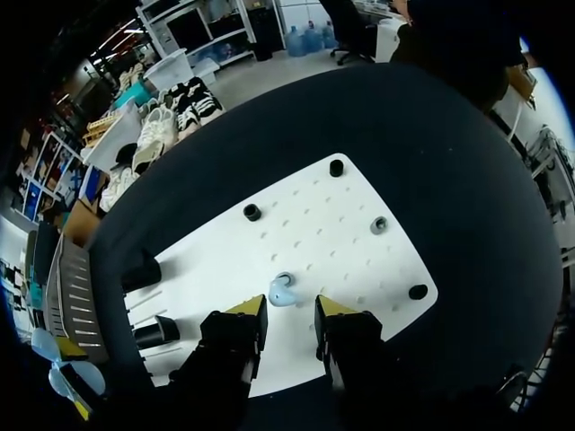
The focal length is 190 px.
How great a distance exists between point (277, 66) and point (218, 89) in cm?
77.0

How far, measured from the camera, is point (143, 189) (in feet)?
0.711

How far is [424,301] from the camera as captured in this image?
11.2 centimetres

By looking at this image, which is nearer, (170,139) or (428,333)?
(428,333)

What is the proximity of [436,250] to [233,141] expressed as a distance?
24.7 centimetres

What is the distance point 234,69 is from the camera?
1.925 meters

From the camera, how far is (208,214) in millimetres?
177

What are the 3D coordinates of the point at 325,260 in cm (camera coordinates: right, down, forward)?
(2.5, 2.6, 13.7)

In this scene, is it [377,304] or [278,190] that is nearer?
[377,304]

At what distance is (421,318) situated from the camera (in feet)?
0.373

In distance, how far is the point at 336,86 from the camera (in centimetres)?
22.4

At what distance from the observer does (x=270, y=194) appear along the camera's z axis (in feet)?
0.535

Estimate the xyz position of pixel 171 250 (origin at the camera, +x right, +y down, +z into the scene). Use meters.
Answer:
(-0.121, 0.026, 0.162)

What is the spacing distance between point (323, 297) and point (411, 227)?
0.102 m

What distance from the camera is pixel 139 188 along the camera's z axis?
221 mm

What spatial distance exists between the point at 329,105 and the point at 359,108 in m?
0.040

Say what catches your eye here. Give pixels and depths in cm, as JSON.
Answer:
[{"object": "light blue earbud", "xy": [282, 292], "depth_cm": 10.1}]

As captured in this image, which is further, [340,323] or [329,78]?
[329,78]
